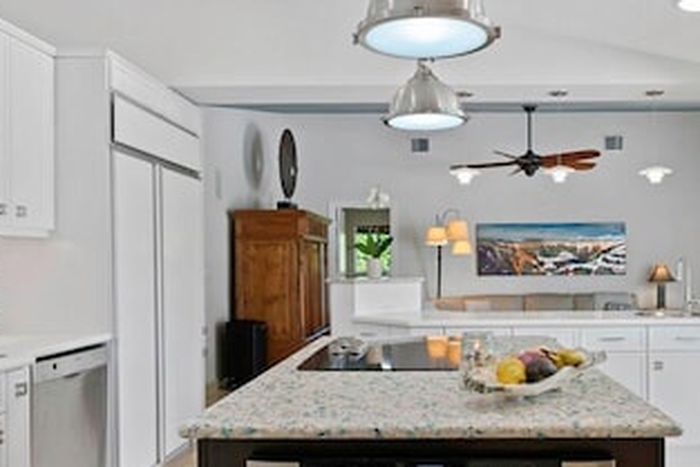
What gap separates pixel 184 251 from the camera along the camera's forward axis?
5.06 m

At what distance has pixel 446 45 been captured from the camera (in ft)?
6.38

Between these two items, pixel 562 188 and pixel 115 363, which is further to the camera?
pixel 562 188

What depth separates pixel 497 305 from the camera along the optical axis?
8565 mm

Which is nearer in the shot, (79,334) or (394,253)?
(79,334)

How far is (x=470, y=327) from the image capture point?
462 cm

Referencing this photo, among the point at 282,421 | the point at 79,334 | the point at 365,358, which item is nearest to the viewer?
the point at 282,421

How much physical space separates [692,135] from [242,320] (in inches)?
207

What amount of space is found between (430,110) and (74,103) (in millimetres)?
2139

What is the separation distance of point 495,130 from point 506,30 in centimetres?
409

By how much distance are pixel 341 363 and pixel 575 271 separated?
6.63m

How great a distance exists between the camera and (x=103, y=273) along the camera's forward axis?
4029mm

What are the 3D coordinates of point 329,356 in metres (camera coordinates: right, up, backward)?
(-0.06, -0.42, -2.64)

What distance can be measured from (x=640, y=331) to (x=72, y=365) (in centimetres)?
311

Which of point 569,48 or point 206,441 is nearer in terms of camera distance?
point 206,441

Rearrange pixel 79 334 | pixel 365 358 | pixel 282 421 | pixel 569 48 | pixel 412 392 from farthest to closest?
pixel 569 48 > pixel 79 334 > pixel 365 358 > pixel 412 392 > pixel 282 421

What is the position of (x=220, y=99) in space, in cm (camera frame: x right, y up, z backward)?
(-84, 88, -534)

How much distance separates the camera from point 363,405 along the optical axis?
173cm

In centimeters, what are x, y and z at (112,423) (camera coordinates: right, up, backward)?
(-118, -96, -400)

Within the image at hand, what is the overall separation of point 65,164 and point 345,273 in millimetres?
5346

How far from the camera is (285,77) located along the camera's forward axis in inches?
196

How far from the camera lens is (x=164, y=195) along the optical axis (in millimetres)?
4745

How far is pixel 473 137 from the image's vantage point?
880cm
